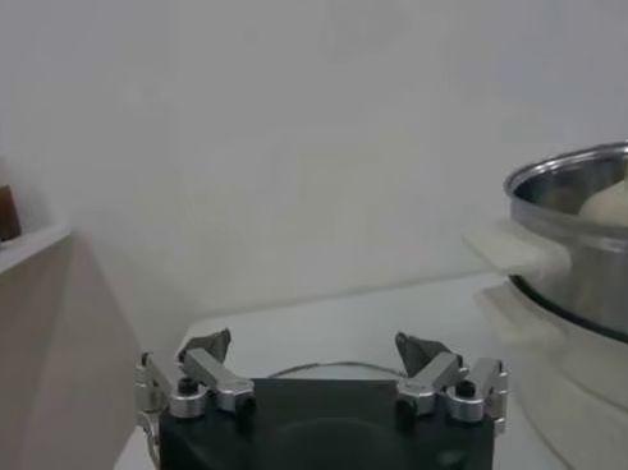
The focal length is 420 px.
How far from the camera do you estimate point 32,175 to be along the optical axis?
2.137 feet

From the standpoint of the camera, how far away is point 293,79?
0.604 m

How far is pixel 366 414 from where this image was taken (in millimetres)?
146

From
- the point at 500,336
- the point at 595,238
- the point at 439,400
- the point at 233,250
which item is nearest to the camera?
the point at 439,400

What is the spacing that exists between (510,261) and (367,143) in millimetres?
385

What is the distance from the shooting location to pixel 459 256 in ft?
2.218

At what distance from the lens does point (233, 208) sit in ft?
2.169

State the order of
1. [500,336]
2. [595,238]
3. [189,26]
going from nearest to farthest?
1. [595,238]
2. [500,336]
3. [189,26]

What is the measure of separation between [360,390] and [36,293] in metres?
0.748

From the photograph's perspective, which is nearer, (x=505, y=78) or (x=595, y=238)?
(x=595, y=238)

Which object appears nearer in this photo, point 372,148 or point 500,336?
point 500,336

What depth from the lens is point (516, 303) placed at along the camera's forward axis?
331 millimetres

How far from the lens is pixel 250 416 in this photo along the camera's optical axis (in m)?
0.144

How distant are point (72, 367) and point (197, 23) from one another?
634mm

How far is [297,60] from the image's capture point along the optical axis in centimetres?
59.7

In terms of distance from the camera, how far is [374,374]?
1.588 ft

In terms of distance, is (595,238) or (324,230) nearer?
(595,238)

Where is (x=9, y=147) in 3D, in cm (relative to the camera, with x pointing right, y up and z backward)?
(-47.8, 13.7, -63.9)

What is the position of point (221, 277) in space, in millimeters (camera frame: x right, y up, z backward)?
(-154, -71, -696)

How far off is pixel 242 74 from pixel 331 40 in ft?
0.441

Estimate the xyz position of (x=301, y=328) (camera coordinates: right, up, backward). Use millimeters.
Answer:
(-20, -139, -621)

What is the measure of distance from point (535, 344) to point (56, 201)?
0.691 m

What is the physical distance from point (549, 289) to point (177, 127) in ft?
1.749
